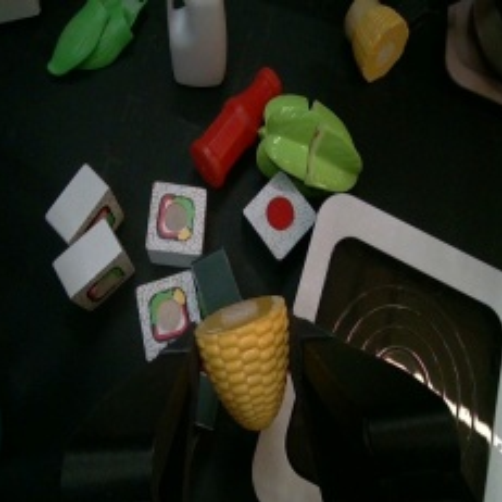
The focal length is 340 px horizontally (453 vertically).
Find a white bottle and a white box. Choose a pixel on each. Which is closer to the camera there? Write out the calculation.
White bottle: pixel (196, 29), depth ≈ 22.6 cm
White box: pixel (94, 266), depth ≈ 20.0 cm
Depths: 20.0 < 22.6
Closer to the camera: white box
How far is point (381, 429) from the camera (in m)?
0.072
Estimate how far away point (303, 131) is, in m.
0.220
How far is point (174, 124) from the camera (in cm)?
26.0
